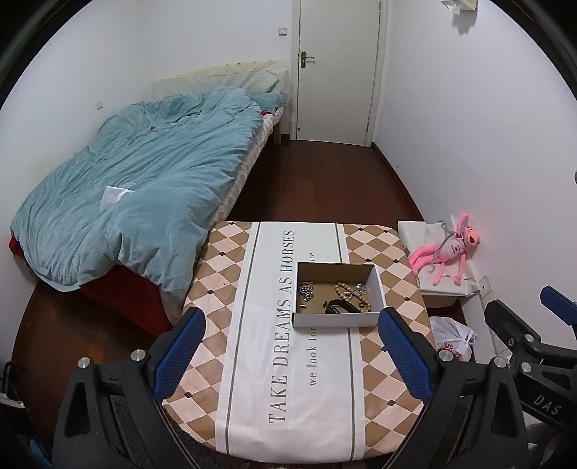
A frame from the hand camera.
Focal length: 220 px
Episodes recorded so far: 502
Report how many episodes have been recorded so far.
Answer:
502 episodes
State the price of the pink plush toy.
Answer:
Can't tell from the photo.
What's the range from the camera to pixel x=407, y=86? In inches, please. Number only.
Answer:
48.1
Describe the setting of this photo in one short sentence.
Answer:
It is a narrow bedroom with white walls and a dark wood floor.
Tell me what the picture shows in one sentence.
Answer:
A gripper with blue-trimmed black parts faces a table with a patterned cover and an open box of small items, with a bed on the left, a pink plush toy on the right and a closed door at the back.
